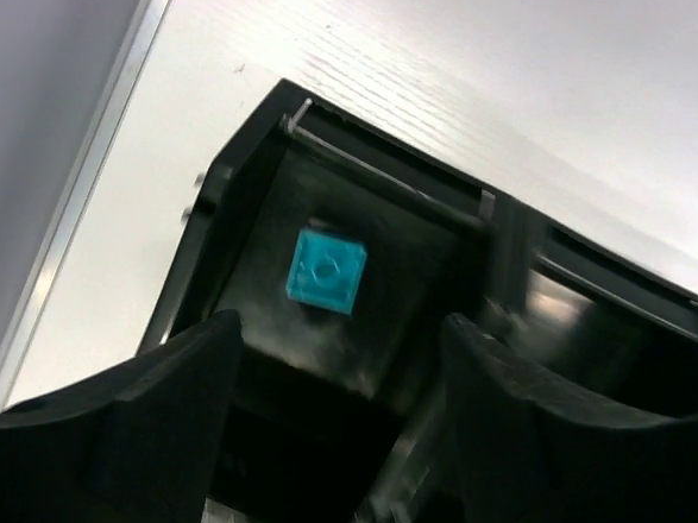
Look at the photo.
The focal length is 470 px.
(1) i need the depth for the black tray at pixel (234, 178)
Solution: 16.6 cm
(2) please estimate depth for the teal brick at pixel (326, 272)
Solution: 22.6 cm
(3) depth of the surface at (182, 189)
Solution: 24.3 cm
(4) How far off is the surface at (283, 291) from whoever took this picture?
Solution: 25.0 cm
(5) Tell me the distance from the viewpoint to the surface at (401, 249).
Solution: 24.4 cm
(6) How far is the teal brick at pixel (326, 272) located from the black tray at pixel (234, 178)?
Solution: 7.6 cm
